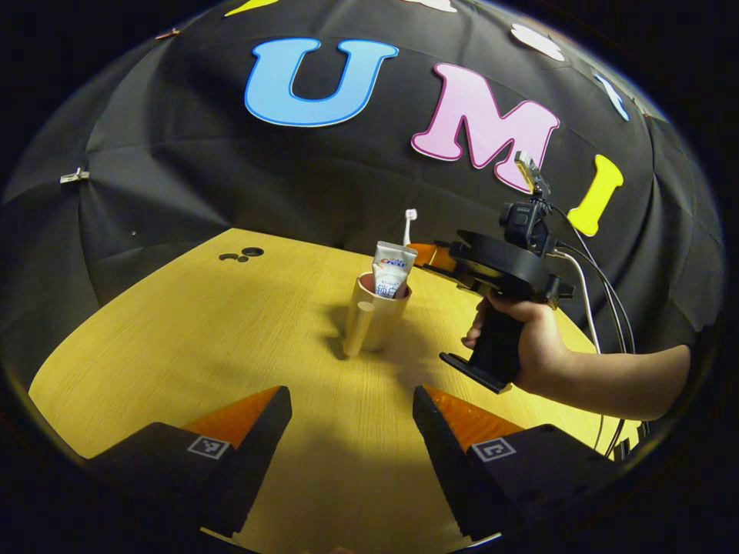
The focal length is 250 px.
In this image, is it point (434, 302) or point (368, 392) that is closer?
point (368, 392)

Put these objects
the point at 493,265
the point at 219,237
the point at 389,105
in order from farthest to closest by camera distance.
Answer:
the point at 219,237 > the point at 389,105 > the point at 493,265

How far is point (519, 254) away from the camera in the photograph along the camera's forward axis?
0.154 m

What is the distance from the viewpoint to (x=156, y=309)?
270mm

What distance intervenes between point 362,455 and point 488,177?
619 millimetres

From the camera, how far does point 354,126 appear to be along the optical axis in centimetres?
42.9

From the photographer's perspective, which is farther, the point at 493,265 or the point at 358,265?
the point at 358,265

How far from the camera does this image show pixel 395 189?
52.9 cm

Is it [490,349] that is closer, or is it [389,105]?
[490,349]

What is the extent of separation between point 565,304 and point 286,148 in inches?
40.44

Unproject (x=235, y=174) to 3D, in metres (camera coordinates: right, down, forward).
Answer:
(-0.332, -0.297, 0.503)

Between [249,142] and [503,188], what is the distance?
2.012 ft

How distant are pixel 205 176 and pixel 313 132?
0.309 meters

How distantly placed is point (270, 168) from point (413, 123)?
0.347 metres

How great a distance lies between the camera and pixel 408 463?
17.7 centimetres

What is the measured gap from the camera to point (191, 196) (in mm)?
505

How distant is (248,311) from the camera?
34.3 cm

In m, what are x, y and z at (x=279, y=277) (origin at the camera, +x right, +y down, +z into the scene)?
(-0.176, 0.000, 0.458)

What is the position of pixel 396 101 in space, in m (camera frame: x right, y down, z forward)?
(0.064, -0.413, 0.387)

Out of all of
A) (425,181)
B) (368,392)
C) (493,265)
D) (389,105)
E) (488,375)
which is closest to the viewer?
(493,265)

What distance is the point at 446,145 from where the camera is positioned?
445 mm

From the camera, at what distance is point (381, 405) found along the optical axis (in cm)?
24.8

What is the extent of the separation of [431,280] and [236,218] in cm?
55.9
